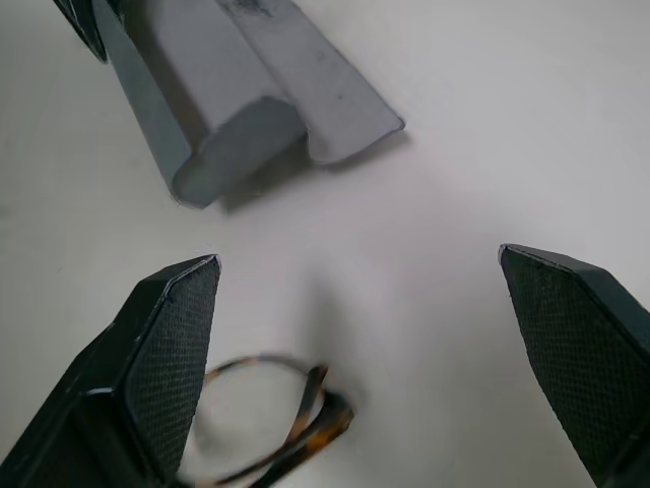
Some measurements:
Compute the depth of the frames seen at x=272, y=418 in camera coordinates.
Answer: Roughly 5.4 inches from the viewpoint.
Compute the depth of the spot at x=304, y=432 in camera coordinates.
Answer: Roughly 5.3 inches from the viewpoint.
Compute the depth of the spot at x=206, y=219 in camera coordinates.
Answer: Roughly 7.1 inches from the viewpoint.
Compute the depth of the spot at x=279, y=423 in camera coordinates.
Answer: Roughly 5.4 inches from the viewpoint.
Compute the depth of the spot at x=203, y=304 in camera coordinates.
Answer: Roughly 3.5 inches from the viewpoint.
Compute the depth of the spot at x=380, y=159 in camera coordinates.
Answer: Roughly 7.7 inches from the viewpoint.
